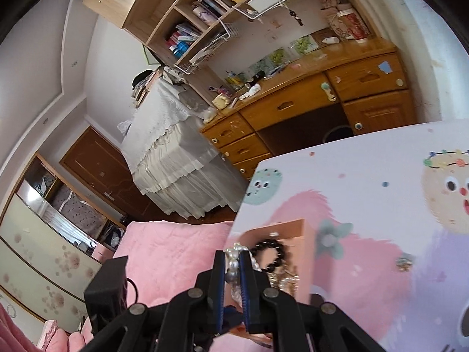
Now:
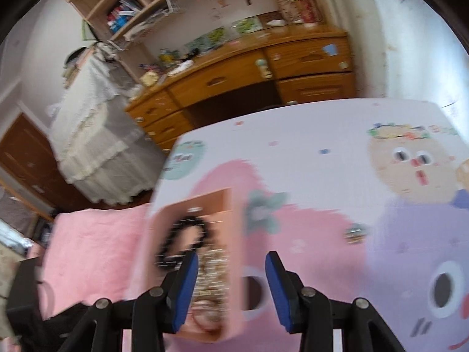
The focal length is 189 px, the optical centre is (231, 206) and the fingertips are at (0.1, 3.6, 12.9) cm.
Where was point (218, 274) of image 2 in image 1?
[289, 290]
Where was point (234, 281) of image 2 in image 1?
[302, 297]
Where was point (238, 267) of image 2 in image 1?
[307, 285]
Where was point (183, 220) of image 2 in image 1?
[263, 242]
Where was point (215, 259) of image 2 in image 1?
[287, 277]
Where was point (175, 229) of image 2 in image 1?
[255, 249]
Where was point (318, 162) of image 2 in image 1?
[378, 196]
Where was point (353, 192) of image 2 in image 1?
[405, 224]
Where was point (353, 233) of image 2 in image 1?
[401, 262]
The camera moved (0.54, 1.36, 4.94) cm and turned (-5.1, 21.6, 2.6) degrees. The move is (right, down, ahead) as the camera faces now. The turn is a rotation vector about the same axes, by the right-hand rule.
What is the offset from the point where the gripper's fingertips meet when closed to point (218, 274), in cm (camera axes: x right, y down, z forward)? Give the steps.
In image 1: (289, 290)
Lens distortion: too large to triangulate
Depth ≈ 21.5 cm
Right of the camera ≈ -1.6 cm
Down from the camera ≈ 8.1 cm
From the fingertips = (right, down, depth) − fingertips = (-1.6, 8.1, 21.5) − (0.1, 3.6, 12.9) = (-1.7, 4.5, 8.6) cm
Would the fingertips close on that exact spot? no
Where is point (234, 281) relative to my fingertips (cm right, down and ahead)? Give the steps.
In image 1: (302, 297)
Lens distortion: too large to triangulate
Depth ≈ 18.3 cm
Right of the camera ≈ 0.3 cm
Down from the camera ≈ 7.7 cm
From the fingertips = (right, down, depth) − fingertips = (0.3, 7.7, 18.3) − (0.1, 3.6, 12.9) = (0.2, 4.1, 5.4) cm
Would the fingertips close on that exact spot? no
